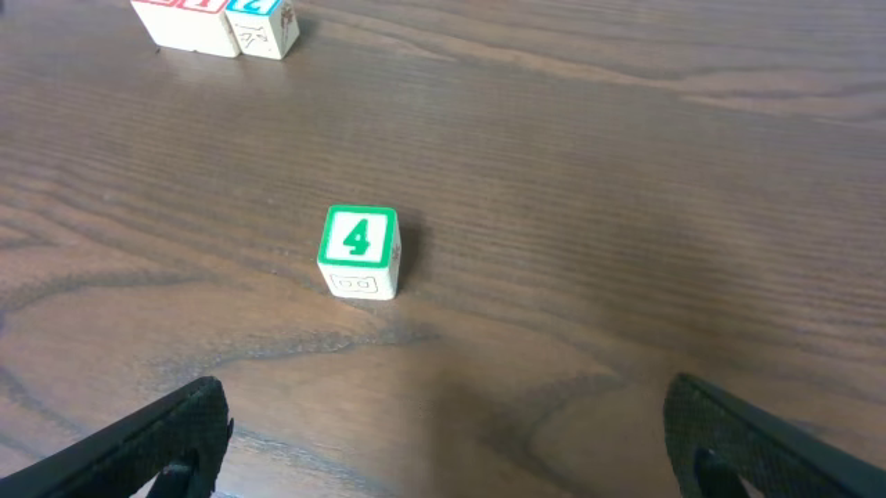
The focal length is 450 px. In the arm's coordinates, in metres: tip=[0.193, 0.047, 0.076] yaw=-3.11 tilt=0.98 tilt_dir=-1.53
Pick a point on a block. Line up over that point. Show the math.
Block: at (357, 257)
Where the gripper would land: (440, 462)
Error right in the picture ~ -0.034 m
Error up in the picture ~ 0.072 m
Picture right, in the arm's axes = (cos(yaw), sin(yaw)) = (cos(-3.11), sin(-3.11)) = (-1.000, -0.032)
Picture up, in the arm's axes = (-sin(yaw), cos(yaw)) = (0.032, -1.000)
Move = error right * picture right + error up * picture up = -0.034 * (-1.000, -0.032) + 0.072 * (0.032, -1.000) = (0.036, -0.071) m
New position = tip + move = (0.193, 0.047) + (0.036, -0.071) = (0.229, -0.024) m
Distance to move = sqrt(0.036**2 + (-0.071)**2) = 0.080 m
Lined up already (within 0.02 m)? 0.080 >= 0.02, so no
